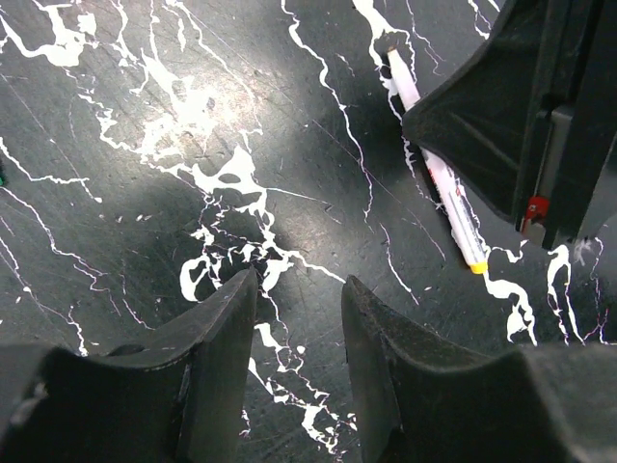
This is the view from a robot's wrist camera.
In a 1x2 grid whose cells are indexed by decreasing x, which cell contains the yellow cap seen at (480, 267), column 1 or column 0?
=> column 0
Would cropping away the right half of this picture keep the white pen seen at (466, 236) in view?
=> no
